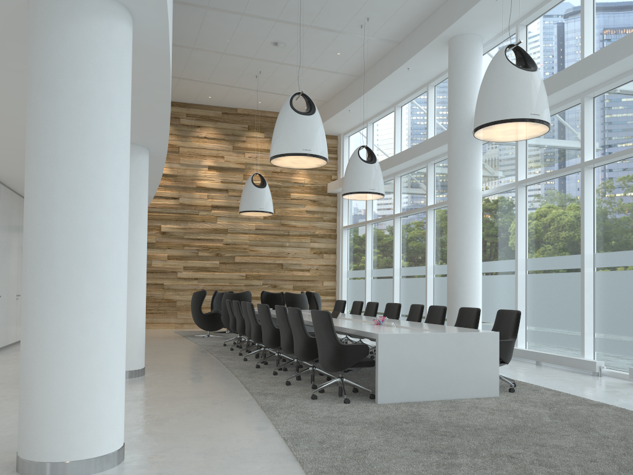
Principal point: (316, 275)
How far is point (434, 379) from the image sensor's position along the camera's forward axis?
591 cm

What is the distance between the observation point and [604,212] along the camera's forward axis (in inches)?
324

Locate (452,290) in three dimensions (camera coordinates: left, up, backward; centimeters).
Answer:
(-262, -29, -1055)

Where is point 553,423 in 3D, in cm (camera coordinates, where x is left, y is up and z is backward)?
(-213, -133, -493)

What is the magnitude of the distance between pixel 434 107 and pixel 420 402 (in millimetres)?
9138

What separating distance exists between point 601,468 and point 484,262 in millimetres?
7736

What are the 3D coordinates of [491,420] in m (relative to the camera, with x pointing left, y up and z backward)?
(-1.60, -1.33, -5.01)

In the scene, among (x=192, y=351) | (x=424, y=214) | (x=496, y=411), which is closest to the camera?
(x=496, y=411)

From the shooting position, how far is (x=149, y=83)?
514 cm

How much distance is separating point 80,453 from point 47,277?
113 centimetres

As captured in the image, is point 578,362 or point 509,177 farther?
point 509,177

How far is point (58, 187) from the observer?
3441 millimetres

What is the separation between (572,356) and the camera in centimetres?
846

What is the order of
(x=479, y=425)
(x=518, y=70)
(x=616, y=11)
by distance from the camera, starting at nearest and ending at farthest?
(x=479, y=425)
(x=518, y=70)
(x=616, y=11)

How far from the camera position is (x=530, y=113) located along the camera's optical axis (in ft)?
20.0

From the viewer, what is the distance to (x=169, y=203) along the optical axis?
632 inches

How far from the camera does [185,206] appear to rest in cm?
1619

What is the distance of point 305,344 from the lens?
6575mm

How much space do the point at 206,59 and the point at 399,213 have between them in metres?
6.07

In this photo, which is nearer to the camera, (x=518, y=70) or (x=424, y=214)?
(x=518, y=70)

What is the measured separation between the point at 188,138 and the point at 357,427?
13.4 meters

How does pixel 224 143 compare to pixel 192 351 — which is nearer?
pixel 192 351

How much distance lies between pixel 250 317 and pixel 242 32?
6.60 metres
